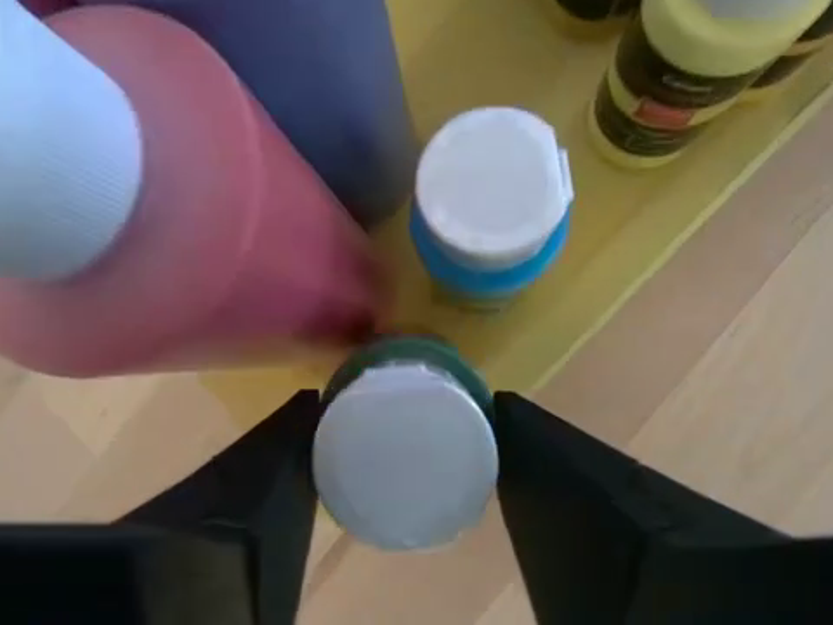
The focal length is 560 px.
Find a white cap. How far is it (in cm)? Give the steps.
Position in the image: (495, 191)
Edge pixels: (495, 108), (495, 268)
Size in the image = 268 - 108 = 160 px
True size ≈ 2.8 cm
Distance from the camera = focal length · true size / size in the image = 560 · 2.8 / 160 = 9.8 cm
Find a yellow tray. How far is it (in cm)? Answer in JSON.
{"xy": [488, 52], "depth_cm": 20.1}
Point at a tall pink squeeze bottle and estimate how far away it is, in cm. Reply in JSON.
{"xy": [72, 120], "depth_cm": 4.8}
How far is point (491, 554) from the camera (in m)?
0.19
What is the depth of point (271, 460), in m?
0.07
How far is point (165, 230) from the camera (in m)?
0.06
